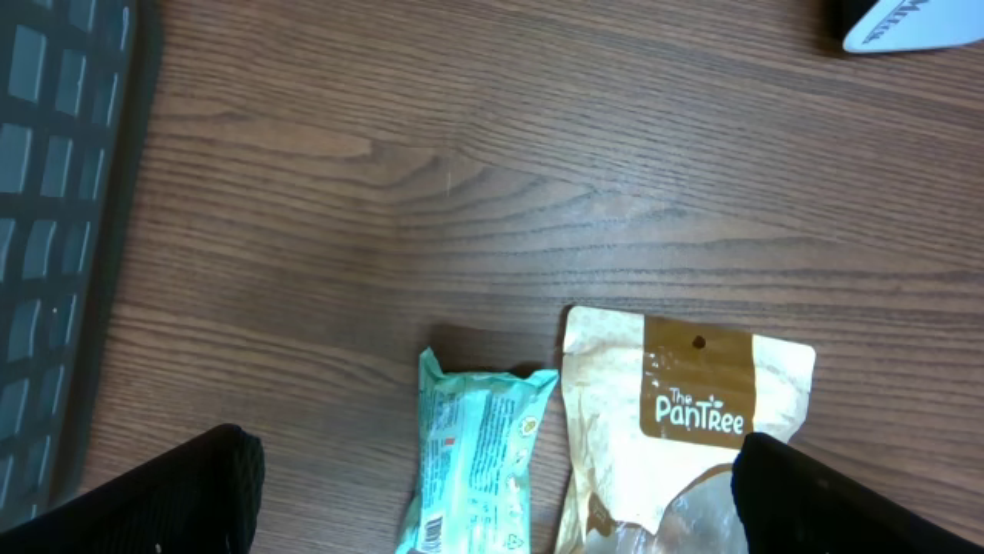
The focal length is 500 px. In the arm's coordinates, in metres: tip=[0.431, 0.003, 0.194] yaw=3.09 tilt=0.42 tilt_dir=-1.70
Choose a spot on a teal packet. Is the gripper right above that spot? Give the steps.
Teal packet: pixel (480, 408)
Going straight down, the gripper lands at: (480, 322)
Gap right in the image: about 0.000 m
Gap up in the image: about -0.042 m
Image right, in the arm's axes = (cos(yaw), sin(yaw)) = (cos(3.09), sin(3.09)) = (-0.999, 0.052)
Image up, in the arm's axes = (-sin(yaw), cos(yaw)) = (-0.052, -0.999)
Move = gap right * image right + gap up * image up = 0.000 * (-0.999, 0.052) + (-0.042) * (-0.052, -0.999) = (0.002, 0.042) m
Goal = tip + move = (0.431, 0.003) + (0.002, 0.042) = (0.433, 0.045) m
Length of the move = sqrt(0.002^2 + 0.042^2) = 0.042 m
Lined up (within 0.02 m)? 0.042 >= 0.02, so no
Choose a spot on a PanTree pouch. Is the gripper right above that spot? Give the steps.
PanTree pouch: pixel (678, 385)
Going straight down, the gripper lands at: (480, 322)
Gap right in the image: about 0.110 m
Gap up in the image: about -0.031 m
Image right, in the arm's axes = (cos(yaw), sin(yaw)) = (cos(3.09), sin(3.09)) = (-0.999, 0.052)
Image up, in the arm's axes = (-sin(yaw), cos(yaw)) = (-0.052, -0.999)
Move = gap right * image right + gap up * image up = 0.110 * (-0.999, 0.052) + (-0.031) * (-0.052, -0.999) = (-0.108, 0.037) m
Goal = tip + move = (0.431, 0.003) + (-0.108, 0.037) = (0.323, 0.040) m
Length of the move = sqrt((-0.108)^2 + 0.037^2) = 0.114 m
Lined up (within 0.02 m)? 0.114 >= 0.02, so no
